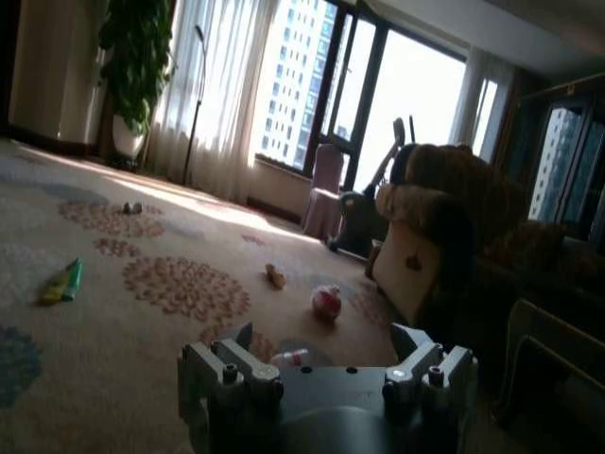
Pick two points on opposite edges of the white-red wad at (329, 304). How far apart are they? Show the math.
Actual size ≈ 15.7 cm
Opposite edges: (311, 306), (342, 303)
Size in pixels = √((342 - 311)² + (306 - 303)²) = 31 px
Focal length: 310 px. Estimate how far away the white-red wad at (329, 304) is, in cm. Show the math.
Depth = focal length · actual size / size in pixels = 310 · 15.7 / 31 = 157.0 cm
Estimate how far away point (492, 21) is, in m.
3.24
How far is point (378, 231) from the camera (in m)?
3.38
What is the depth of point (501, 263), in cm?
200.2
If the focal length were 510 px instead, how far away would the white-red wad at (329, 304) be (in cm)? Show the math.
Depth = focal length · actual size / size in pixels = 510 · 15.7 / 31 = 258.3 cm
